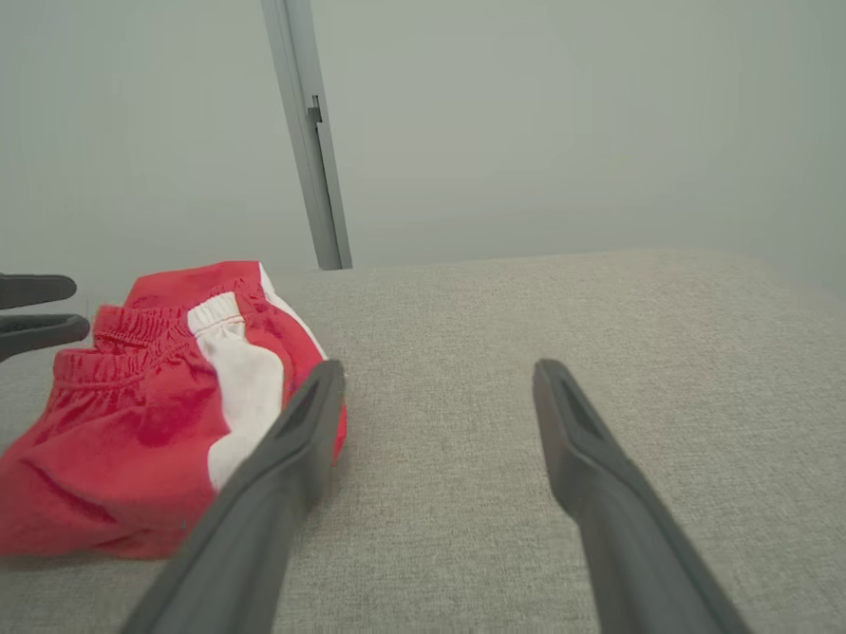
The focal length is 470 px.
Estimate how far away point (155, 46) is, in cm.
61.5
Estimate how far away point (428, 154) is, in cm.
67.5
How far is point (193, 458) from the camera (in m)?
0.170
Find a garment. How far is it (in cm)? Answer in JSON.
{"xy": [169, 398], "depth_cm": 18.9}
